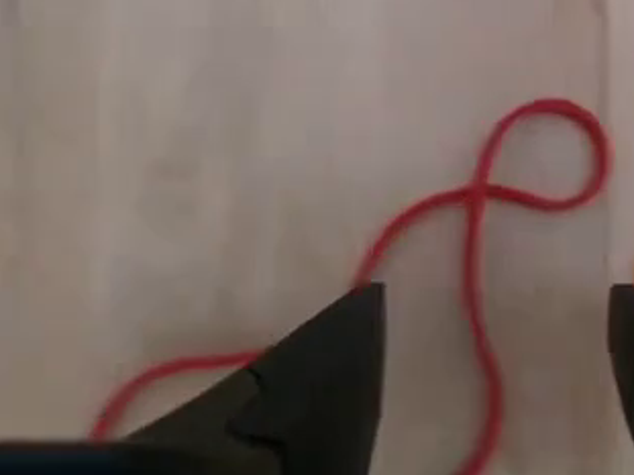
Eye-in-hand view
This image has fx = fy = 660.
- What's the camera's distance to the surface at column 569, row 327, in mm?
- Approximately 116 mm.
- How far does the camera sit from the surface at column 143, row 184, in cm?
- Approximately 11.9 cm.
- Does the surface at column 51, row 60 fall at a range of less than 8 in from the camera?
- Yes.
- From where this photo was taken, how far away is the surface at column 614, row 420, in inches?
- Approximately 4.6 in.
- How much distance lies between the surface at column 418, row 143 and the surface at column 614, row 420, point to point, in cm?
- Approximately 6.3 cm.
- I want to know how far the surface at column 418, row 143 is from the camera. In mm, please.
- Approximately 118 mm.
